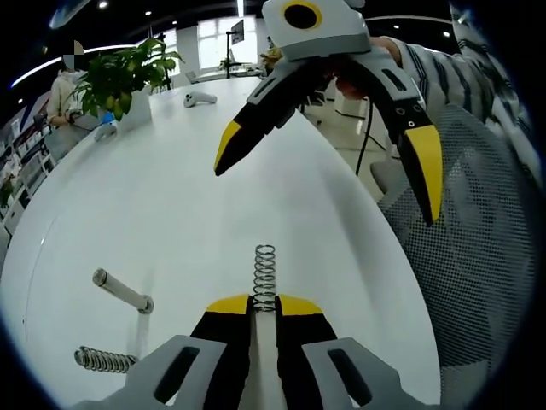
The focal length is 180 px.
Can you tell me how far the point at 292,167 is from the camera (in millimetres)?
232

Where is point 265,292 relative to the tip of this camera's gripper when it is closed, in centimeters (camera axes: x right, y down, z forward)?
(-0.5, 0.0, 0.8)

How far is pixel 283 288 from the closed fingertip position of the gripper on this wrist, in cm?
1.4

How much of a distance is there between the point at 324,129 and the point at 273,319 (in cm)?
280.2

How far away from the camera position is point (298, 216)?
0.176m

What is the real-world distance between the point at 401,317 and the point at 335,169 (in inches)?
7.85

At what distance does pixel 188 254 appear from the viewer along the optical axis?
5.73 inches

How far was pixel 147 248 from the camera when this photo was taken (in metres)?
0.147

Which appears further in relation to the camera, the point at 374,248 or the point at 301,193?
the point at 301,193

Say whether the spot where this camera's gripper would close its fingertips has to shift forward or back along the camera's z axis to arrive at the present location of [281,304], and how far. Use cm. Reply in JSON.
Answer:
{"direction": "back", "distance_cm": 1.8}

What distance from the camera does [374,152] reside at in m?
2.038

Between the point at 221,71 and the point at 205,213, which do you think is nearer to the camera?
the point at 205,213

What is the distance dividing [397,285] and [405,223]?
87 millimetres

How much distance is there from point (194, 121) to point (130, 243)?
0.356m

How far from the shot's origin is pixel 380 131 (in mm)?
2004

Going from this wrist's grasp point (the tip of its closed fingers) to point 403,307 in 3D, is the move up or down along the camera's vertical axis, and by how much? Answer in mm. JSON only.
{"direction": "down", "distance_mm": 22}

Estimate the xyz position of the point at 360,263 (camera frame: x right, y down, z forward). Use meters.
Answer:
(0.080, 0.044, 0.138)

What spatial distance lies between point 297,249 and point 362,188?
128 mm

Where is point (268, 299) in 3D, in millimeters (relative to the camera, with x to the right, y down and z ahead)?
(0, 63, 120)

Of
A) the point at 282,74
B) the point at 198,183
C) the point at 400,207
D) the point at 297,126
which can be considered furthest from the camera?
the point at 297,126

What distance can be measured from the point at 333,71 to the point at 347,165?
0.502 feet

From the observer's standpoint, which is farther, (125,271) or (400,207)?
(400,207)

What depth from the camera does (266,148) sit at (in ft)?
0.887

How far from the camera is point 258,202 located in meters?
0.188

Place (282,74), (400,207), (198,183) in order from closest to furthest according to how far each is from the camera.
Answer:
(282,74), (400,207), (198,183)

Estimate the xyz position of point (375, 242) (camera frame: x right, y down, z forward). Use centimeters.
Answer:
(10.5, 2.9, 15.3)

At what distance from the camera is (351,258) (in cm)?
14.3
